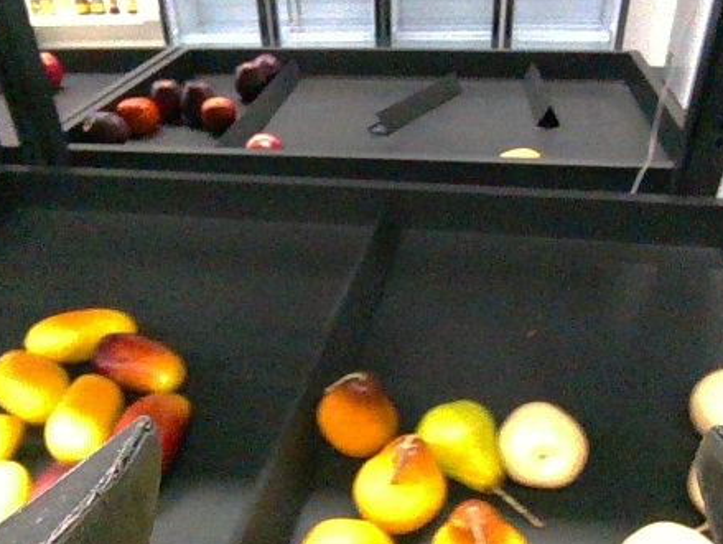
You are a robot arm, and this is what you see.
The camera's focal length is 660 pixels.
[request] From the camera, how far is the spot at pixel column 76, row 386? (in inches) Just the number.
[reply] 26.9
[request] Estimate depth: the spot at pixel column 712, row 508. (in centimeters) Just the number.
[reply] 9.5
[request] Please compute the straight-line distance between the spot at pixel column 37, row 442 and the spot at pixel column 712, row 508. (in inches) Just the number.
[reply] 28.0
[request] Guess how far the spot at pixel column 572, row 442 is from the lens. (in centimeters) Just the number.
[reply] 58.8
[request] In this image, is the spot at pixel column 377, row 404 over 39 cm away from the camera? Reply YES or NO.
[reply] YES
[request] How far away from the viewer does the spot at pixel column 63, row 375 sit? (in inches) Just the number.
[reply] 28.4
